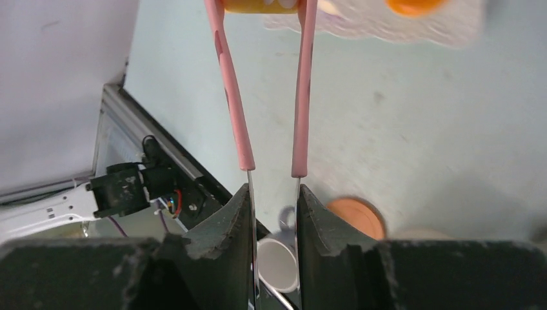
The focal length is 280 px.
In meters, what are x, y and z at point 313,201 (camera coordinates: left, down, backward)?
(-0.015, 0.019, -0.113)

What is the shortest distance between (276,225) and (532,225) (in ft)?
1.013

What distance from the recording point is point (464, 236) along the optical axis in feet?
0.977

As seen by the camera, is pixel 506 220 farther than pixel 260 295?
No

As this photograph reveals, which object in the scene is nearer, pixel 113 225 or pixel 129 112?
pixel 129 112

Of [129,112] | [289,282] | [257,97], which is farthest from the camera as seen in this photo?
[129,112]

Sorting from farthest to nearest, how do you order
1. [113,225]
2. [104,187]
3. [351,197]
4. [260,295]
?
[113,225], [260,295], [104,187], [351,197]

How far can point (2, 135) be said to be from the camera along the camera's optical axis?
596 millimetres

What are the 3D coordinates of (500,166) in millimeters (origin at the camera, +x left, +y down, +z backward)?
(-221, 11, -269)

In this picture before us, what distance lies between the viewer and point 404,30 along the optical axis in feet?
0.917

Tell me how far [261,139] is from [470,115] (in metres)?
0.268

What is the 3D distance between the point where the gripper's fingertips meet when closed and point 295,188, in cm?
26.7

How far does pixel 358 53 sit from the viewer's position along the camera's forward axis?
0.325 metres

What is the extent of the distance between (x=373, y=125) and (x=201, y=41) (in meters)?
0.317

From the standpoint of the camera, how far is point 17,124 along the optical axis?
60.0 cm

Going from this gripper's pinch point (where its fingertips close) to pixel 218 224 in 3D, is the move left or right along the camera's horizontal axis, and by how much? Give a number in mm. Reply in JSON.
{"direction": "left", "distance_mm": 18}

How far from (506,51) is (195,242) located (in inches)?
12.40

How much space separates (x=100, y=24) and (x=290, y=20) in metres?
0.465

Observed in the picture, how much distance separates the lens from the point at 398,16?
0.280 metres

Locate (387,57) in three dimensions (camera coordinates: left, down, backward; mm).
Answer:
(-125, -110, -308)

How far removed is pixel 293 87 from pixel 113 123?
0.522 meters

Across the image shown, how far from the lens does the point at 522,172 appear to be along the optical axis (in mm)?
260

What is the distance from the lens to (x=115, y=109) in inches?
26.21

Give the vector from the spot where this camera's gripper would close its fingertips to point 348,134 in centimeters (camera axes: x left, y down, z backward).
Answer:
(-9.3, -4.4, -20.1)

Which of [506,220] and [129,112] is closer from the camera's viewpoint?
[506,220]

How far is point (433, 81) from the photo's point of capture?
288 mm

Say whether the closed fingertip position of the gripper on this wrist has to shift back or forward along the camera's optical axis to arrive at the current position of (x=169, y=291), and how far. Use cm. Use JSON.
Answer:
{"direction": "back", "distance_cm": 10.8}
